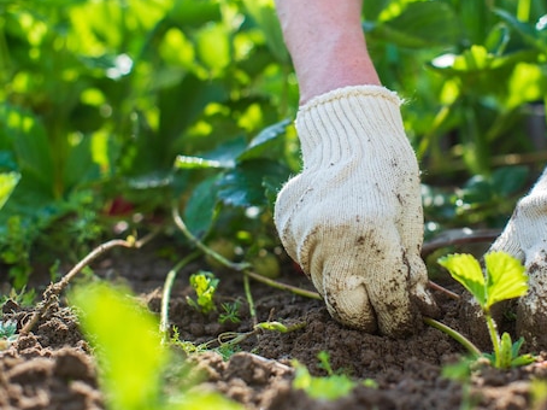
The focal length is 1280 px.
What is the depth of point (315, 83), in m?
0.944
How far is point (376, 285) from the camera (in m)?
0.856
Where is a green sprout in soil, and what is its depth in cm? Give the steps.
Pixel: (490, 294)
Edges: (470, 255), (517, 365)
Apparent size = √((517 − 470)² + (365 − 255)²) = 120 px
Physical size ≈ 7.3 cm
Depth = focal length × physical size ÷ apparent size = 1280 × 7.3 ÷ 120 = 77.9 cm
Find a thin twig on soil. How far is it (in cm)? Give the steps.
Pixel: (237, 265)
Edges: (172, 218), (321, 299)
Apparent size = √((321 − 172)² + (299 − 218)²) = 170 px
Physical size ≈ 13.9 cm
Depth = focal length × physical size ÷ apparent size = 1280 × 13.9 ÷ 170 = 104.7 cm
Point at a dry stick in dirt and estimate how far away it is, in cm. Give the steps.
Pixel: (74, 273)
Edges: (19, 332), (158, 229)
Apparent size = √((158 − 19)² + (332 − 229)²) = 173 px
Physical size ≈ 12.2 cm
Depth = focal length × physical size ÷ apparent size = 1280 × 12.2 ÷ 173 = 90.3 cm
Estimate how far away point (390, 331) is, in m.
0.863
